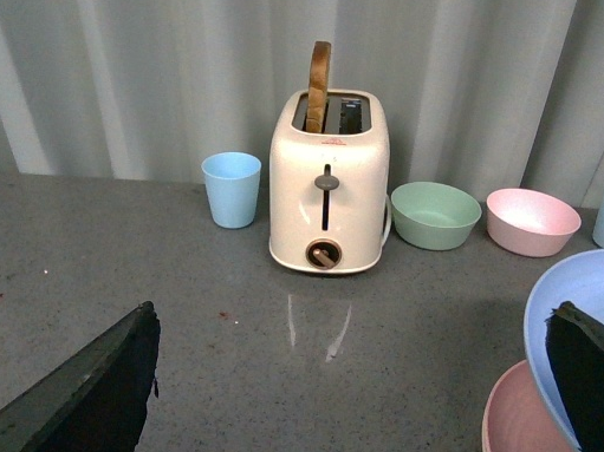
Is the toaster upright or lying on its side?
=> The toaster is upright.
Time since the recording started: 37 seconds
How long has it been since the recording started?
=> It has been 37 seconds since the recording started.
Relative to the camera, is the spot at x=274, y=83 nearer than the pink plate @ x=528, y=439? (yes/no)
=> no
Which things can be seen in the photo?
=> There is a toaster with a brown slice-like item in it, a blue cup, green and pink bowls, other blue and pink dishes, a curtain and dark gripper fingers.
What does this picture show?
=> A cream toaster stands on a dark grey surface in front of a pale curtain, with pastel cups and bowls around it and dark gripper fingers at the edges.
